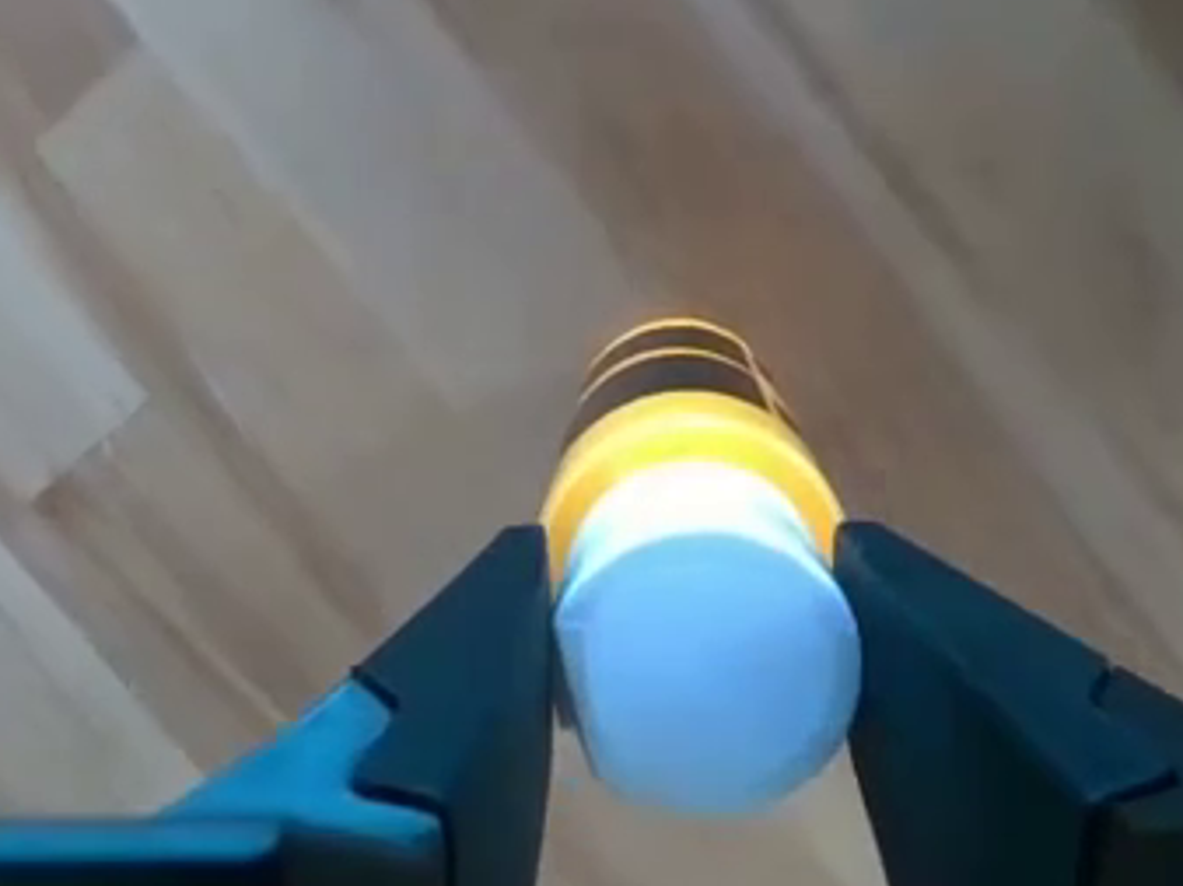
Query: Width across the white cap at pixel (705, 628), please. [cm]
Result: About 2.3 cm, judging by the image.
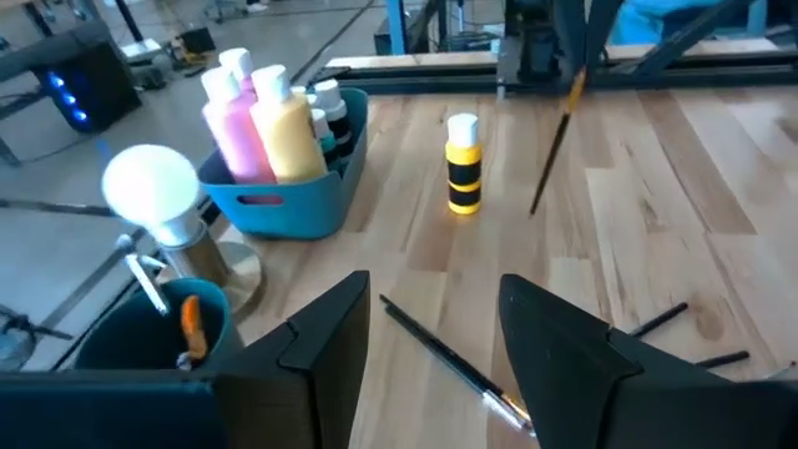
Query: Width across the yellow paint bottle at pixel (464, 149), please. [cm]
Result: About 3.1 cm, judging by the image.
